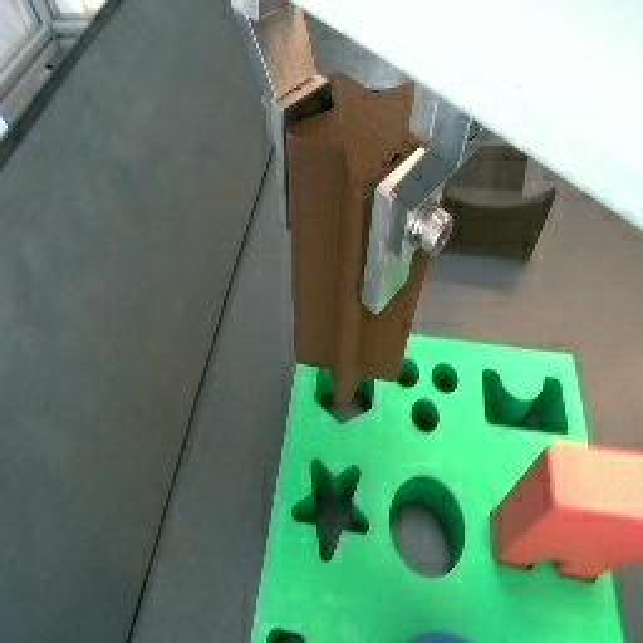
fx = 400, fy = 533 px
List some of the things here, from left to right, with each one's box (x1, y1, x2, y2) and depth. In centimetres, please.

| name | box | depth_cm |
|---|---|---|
| green shape sorting board | [251, 337, 623, 643] | 30.8 |
| brown curved block | [286, 75, 427, 407] | 13.4 |
| red block | [492, 442, 643, 580] | 18.1 |

